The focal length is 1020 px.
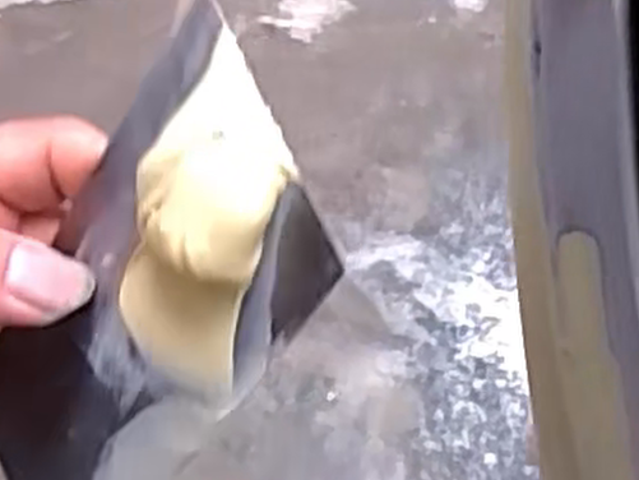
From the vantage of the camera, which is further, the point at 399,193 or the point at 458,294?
the point at 399,193

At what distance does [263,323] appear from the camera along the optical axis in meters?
0.21

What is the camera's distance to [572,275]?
23.4 cm

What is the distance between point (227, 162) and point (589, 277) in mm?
87

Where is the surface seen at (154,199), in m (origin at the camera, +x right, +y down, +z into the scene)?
(-0.034, -0.008, 0.215)

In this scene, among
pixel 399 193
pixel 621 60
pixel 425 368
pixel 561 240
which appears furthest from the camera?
pixel 399 193

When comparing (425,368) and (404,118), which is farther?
(404,118)

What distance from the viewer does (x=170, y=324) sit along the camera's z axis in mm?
232

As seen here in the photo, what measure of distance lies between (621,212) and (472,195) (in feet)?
3.33

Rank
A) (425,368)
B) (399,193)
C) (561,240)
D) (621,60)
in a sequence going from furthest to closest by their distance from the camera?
(399,193), (425,368), (561,240), (621,60)

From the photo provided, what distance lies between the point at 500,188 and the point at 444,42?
1.421 ft

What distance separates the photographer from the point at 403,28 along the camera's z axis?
5.298ft

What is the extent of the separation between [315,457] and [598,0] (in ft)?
2.50

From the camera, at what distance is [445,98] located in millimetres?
1419

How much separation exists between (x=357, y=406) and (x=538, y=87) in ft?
2.52

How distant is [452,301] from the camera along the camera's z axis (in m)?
1.07

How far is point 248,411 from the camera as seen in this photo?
37.81 inches

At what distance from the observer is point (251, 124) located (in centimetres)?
21.2

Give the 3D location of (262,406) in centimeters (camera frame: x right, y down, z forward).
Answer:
(-5.4, 15.8, 96.7)

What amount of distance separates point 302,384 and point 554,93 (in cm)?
79.6

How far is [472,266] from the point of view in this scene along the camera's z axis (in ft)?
3.66

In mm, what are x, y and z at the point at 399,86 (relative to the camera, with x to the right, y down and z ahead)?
(109, -207, 1385)

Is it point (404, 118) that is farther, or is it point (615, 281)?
point (404, 118)
